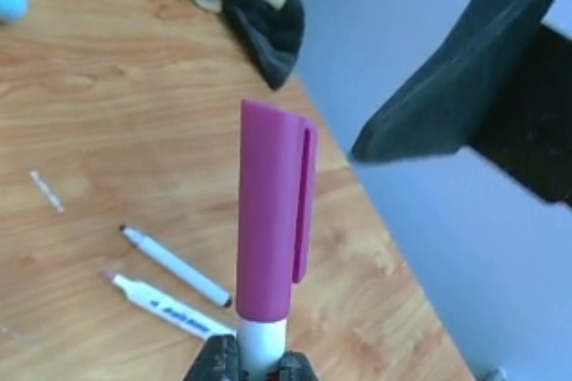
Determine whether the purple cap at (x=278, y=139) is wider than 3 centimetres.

No.

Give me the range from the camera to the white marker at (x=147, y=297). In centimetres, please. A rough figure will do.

38 centimetres.

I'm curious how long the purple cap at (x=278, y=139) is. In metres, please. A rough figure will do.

0.04 metres.

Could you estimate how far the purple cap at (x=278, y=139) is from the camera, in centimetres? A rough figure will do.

12 centimetres.

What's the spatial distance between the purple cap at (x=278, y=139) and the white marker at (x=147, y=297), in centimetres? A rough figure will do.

27 centimetres.

